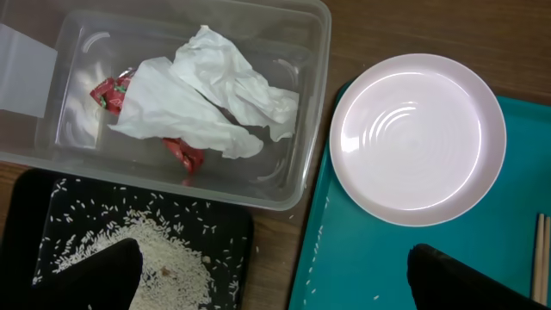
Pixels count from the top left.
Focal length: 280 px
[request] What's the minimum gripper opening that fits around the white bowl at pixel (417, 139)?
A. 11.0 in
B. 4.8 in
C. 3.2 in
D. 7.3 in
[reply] D
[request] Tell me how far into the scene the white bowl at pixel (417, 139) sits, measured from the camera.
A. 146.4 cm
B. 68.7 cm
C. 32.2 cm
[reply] C
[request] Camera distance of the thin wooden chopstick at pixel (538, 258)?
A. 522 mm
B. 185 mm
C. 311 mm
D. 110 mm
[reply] C
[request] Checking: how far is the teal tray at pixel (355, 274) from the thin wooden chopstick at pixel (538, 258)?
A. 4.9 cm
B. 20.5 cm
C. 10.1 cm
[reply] B
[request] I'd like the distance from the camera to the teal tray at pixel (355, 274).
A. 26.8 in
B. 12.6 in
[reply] B
